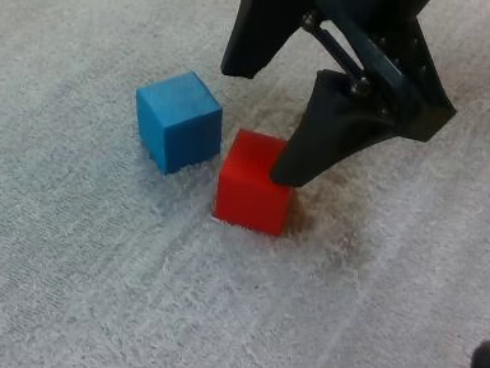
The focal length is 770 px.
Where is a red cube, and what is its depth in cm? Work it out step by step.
Pixel: (255, 184)
Edge pixels: (244, 226), (269, 137)
Span in pixels = √((269 - 244)² + (226 - 137)²) = 92 px
Real span ≈ 5.1 cm
Distance from the camera = focal length · real span / span in pixels = 770 · 5.1 / 92 = 42.7 cm
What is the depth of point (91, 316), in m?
0.39
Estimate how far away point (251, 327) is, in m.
0.39
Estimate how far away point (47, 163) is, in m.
0.47
